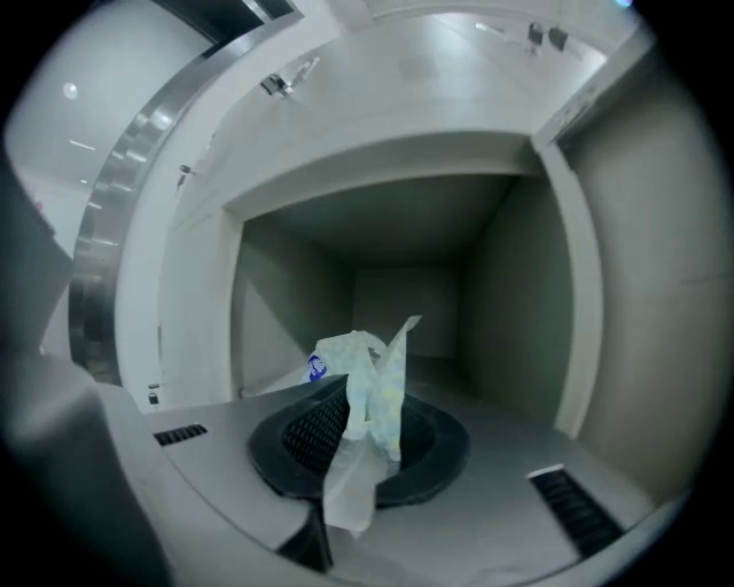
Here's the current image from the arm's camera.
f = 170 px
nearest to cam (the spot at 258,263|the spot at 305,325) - the spot at 258,263
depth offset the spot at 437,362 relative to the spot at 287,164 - 286 mm
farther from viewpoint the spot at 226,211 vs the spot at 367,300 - the spot at 367,300
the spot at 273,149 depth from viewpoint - 115 mm
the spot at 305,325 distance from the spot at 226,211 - 231 mm
